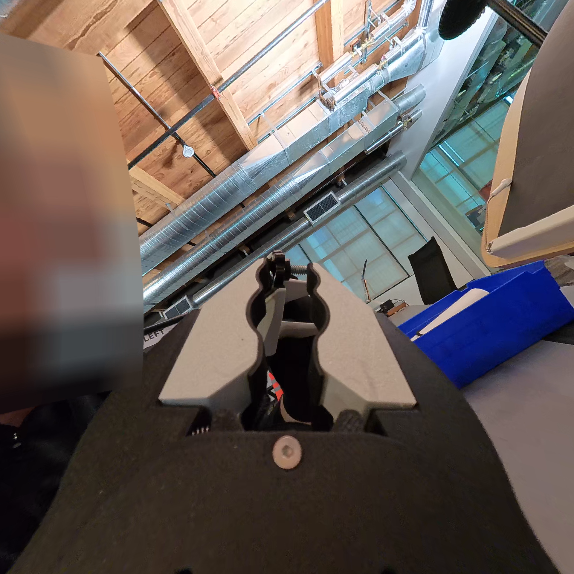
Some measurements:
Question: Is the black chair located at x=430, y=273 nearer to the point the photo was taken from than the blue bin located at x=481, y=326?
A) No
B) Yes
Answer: A)

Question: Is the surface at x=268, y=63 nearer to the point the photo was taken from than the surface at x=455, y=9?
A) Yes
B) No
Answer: B)

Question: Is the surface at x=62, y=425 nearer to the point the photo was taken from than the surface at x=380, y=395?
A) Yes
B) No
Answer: B)

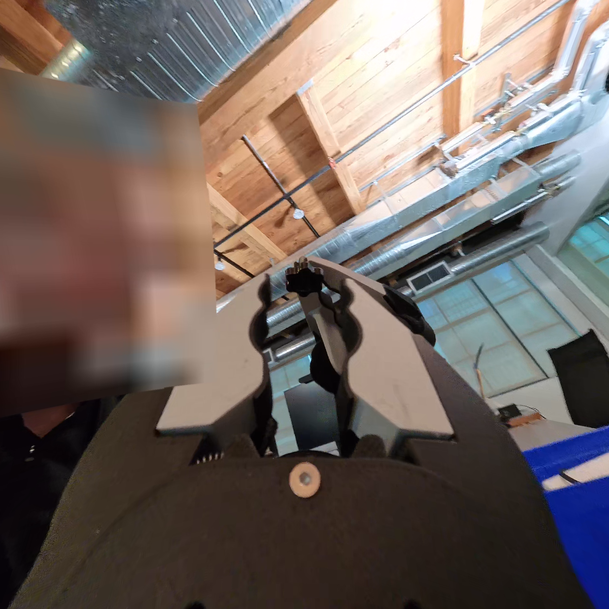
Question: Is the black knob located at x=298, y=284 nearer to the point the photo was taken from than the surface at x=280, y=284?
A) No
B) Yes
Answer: B)

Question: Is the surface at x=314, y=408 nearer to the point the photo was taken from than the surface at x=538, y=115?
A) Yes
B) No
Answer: B)

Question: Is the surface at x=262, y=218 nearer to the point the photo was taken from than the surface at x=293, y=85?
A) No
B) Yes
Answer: A)

